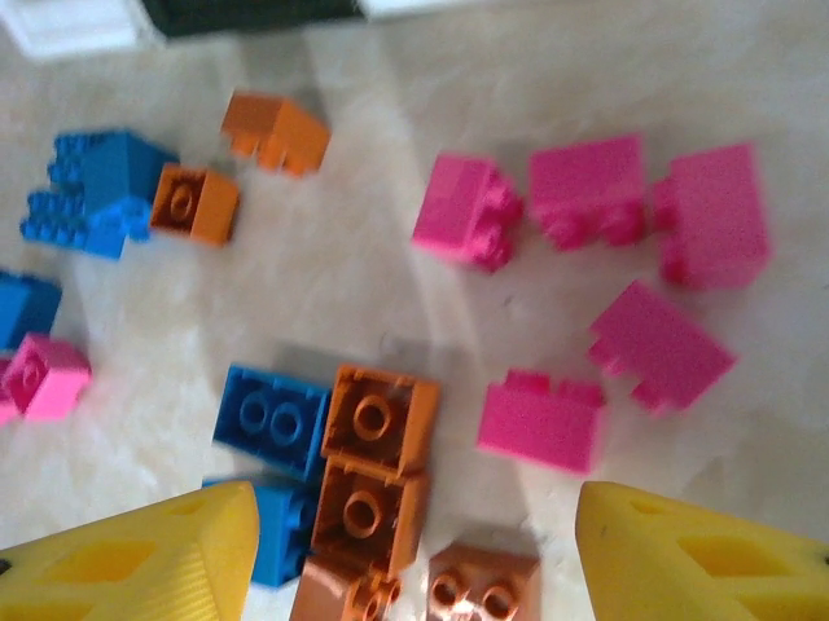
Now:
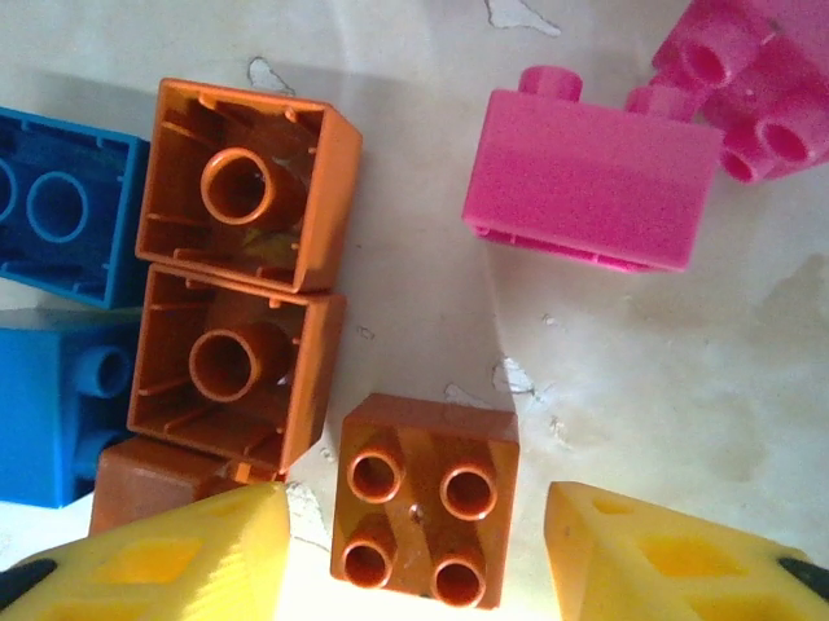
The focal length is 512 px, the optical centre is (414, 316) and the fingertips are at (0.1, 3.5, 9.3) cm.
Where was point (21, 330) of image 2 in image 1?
[267, 491]
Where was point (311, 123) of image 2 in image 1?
[408, 387]
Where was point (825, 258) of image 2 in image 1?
[721, 460]
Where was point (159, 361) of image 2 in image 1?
[329, 511]
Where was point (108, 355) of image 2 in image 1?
[304, 505]
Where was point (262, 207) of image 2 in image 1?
[383, 429]
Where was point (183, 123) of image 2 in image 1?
[346, 386]
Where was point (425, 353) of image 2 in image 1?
[478, 511]
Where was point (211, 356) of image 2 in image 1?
[354, 510]
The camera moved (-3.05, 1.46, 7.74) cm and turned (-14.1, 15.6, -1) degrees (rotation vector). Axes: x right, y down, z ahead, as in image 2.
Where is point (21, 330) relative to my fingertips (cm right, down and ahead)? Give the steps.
Match in image 1: (267, 491)
Lens distortion: small
Corrected for the turn = (267, 491) rotated by (14.1, -15.6, 1) degrees = (109, 367)
Shift in x = 109 − 21 = 88 px
Pixels from centre = 109 − 414 = -305 px
Depth = (focal length × move right − pixels from centre × move ahead) / shift = (512 × (-3.05) − (-305) × 7.74) / 88 = (-1561.6 − (-2360.7)) / 88 = 799.1 / 88 = 9.1 cm
Right of the camera = (x − centre x) × depth / focal length = (21 − 414) × 9.1 / 512 = -7.0 cm
Down from the camera = (y − centre y) × depth / focal length = (330 − 316) × 9.1 / 512 = 0.2 cm
From the fingertips = (right, down, depth) − fingertips = (-7.0, 0.2, 9.1) − (0.1, 3.5, 9.3) = (-7.1, -3.3, -0.2) cm
Would closing now pinch that exact spot? no
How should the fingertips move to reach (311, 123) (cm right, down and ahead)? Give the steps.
Match in image 1: (408, 387)
Lens distortion: small
Corrected for the turn = (408, 387) rotated by (14.1, -15.6, 1) degrees = (264, 258)
Shift in y = 258 − 123 = 135 px
Pixels from centre = 258 − 316 = -58 px
Depth = (focal length × move down − pixels from centre × move ahead) / shift = (512 × 1.46 − (-58) × 7.74) / 135 = (747.52 − (-448.92)) / 135 = 1196.44 / 135 = 8.9 cm
Right of the camera = (x − centre x) × depth / focal length = (311 − 414) × 8.9 / 512 = -1.8 cm
Down from the camera = (y − centre y) × depth / focal length = (123 − 316) × 8.9 / 512 = -3.4 cm
From the fingertips = (right, down, depth) − fingertips = (-1.8, -3.4, 8.9) − (0.1, 3.5, 9.3) = (-1.9, -6.9, -0.4) cm
Would closing now pinch that exact spot? no
